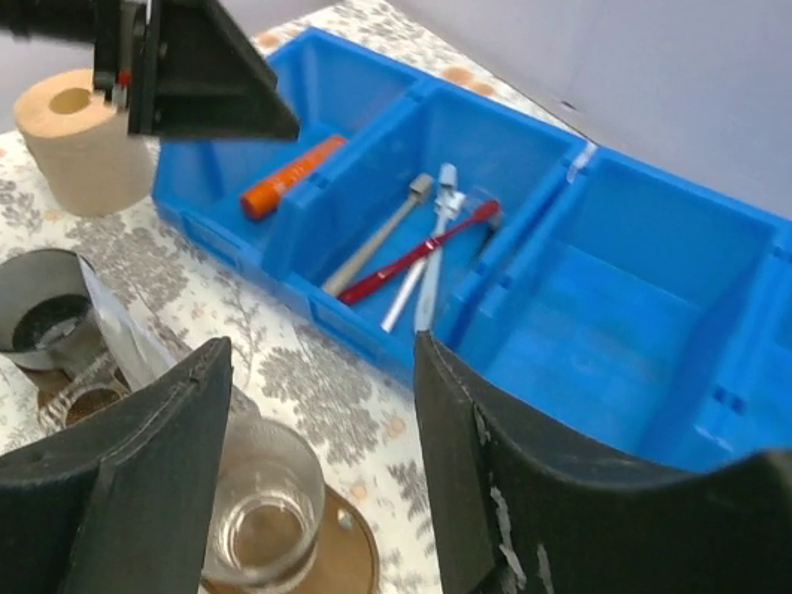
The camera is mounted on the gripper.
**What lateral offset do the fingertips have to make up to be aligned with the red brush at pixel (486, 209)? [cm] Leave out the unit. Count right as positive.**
14.8

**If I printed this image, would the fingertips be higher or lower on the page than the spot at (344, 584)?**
higher

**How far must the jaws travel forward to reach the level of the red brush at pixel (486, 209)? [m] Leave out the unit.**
0.317

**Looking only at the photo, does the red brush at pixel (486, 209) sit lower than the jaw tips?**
no

